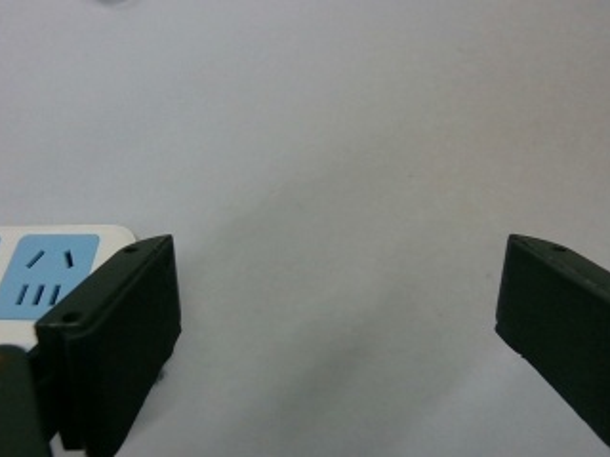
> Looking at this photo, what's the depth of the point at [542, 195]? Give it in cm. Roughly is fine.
18 cm from the camera.
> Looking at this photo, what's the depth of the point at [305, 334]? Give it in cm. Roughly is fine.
16 cm from the camera.
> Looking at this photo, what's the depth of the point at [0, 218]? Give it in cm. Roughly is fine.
21 cm from the camera.
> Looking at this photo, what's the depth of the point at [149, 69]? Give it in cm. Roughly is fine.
25 cm from the camera.
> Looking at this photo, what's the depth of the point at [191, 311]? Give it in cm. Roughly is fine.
17 cm from the camera.
